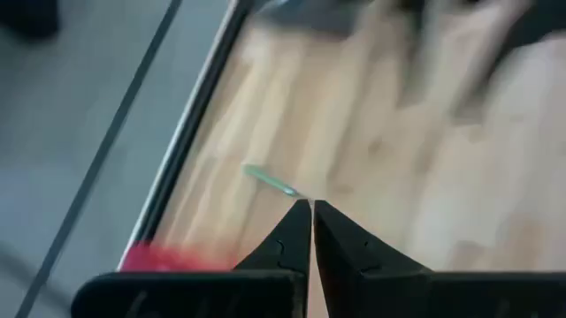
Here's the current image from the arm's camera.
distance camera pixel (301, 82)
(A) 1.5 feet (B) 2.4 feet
(A) 1.5 feet
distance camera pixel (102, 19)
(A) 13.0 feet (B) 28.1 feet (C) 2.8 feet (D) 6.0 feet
(D) 6.0 feet
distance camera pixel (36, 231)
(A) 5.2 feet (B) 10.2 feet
(A) 5.2 feet
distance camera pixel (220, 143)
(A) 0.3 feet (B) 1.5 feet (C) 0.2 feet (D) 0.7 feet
(B) 1.5 feet
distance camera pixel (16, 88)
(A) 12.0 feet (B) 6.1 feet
(B) 6.1 feet
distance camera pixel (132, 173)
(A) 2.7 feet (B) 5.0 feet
(B) 5.0 feet
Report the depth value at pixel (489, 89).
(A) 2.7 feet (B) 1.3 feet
(B) 1.3 feet
